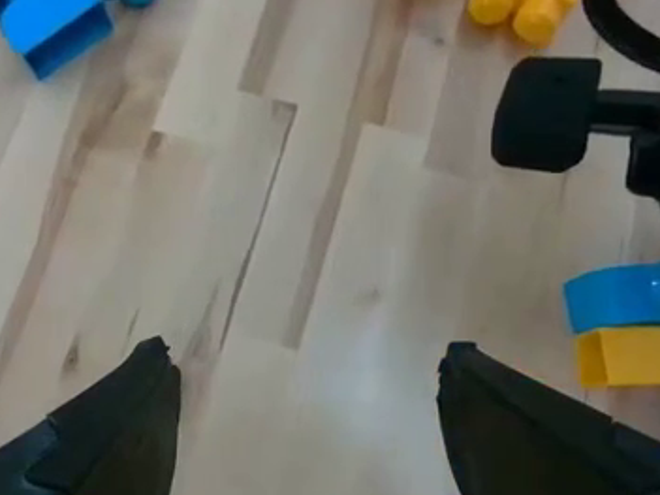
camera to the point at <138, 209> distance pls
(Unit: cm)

37.3 centimeters

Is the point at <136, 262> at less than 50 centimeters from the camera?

Yes

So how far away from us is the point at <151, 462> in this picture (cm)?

8.2 centimeters

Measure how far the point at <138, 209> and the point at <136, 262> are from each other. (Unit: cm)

3.4 centimeters

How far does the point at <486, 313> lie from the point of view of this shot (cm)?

37.6 centimeters

